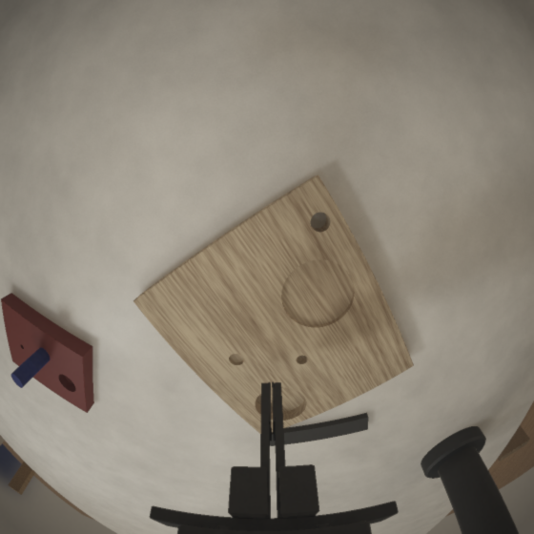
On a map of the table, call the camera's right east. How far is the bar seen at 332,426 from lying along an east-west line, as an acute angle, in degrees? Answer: ~12 deg
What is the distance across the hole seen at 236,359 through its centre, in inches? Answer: ~0.4 in
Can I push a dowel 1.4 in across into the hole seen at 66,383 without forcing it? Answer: no
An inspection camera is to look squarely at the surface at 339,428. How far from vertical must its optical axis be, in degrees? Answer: ~2 deg
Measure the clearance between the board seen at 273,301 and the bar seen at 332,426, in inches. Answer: ~0.3 in
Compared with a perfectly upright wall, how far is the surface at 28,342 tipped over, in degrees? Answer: ~89 deg
